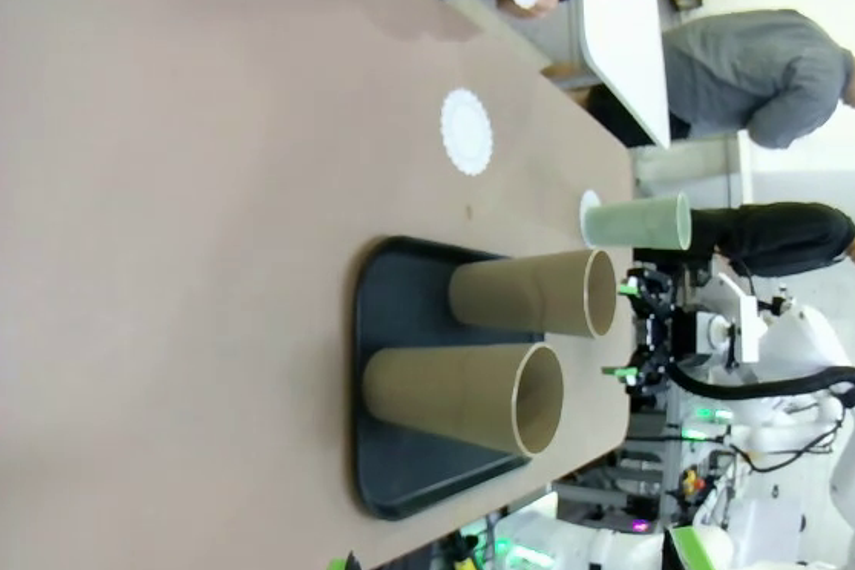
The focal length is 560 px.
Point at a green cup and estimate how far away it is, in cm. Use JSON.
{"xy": [636, 221], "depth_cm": 81.4}
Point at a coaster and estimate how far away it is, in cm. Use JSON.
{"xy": [590, 212], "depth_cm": 86.7}
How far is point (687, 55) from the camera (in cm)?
142.2
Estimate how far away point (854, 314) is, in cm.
377.3
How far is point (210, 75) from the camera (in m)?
0.33
